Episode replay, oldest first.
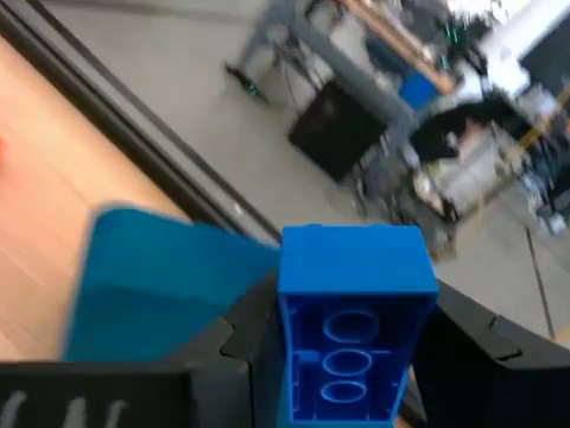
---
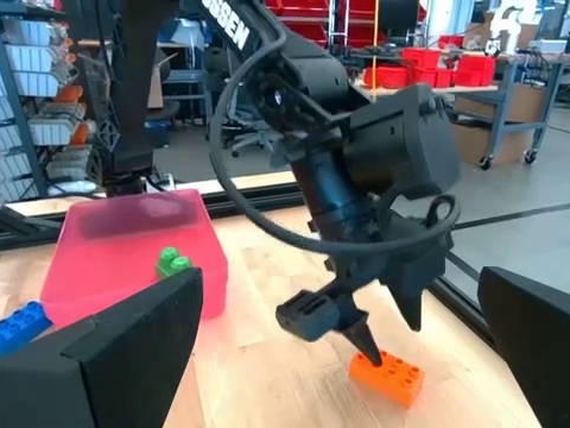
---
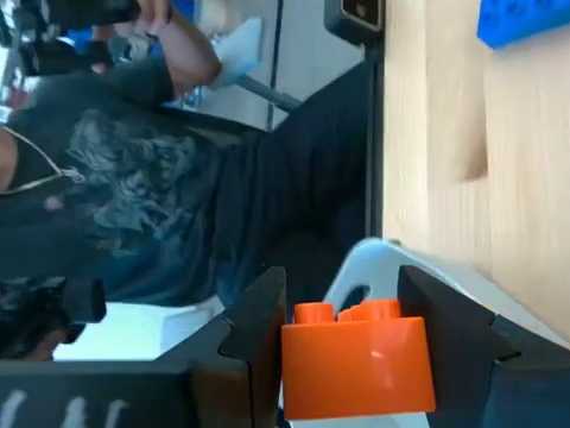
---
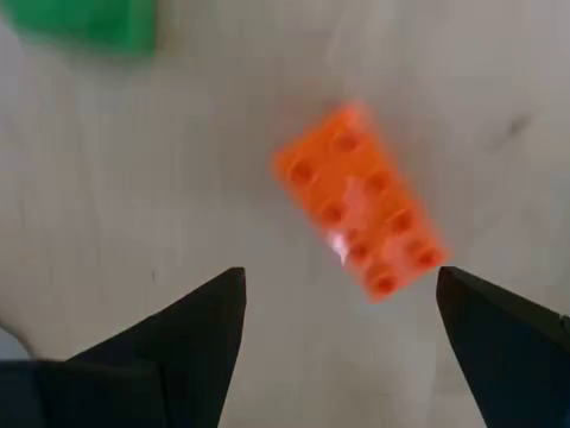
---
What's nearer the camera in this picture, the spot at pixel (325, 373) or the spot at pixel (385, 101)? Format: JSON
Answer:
{"answer": "spot at pixel (385, 101)"}
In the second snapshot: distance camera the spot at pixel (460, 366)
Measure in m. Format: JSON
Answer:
{"answer_m": 0.4}
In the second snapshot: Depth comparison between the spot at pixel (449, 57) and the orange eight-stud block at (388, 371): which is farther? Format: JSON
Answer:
{"answer": "spot at pixel (449, 57)"}
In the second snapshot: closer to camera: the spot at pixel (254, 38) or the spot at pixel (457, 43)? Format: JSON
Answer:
{"answer": "spot at pixel (254, 38)"}
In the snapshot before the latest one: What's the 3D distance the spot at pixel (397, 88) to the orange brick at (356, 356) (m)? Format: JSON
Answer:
{"answer_m": 0.3}
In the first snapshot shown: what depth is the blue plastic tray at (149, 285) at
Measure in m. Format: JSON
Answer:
{"answer_m": 0.3}
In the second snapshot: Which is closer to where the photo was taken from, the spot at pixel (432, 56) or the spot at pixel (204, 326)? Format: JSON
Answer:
{"answer": "spot at pixel (204, 326)"}
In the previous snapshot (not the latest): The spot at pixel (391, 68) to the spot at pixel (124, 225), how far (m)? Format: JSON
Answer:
{"answer_m": 0.5}
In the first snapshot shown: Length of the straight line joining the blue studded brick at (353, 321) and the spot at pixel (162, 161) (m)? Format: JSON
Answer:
{"answer_m": 0.3}
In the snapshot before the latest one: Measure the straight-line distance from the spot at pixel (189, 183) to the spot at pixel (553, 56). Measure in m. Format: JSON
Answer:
{"answer_m": 0.5}
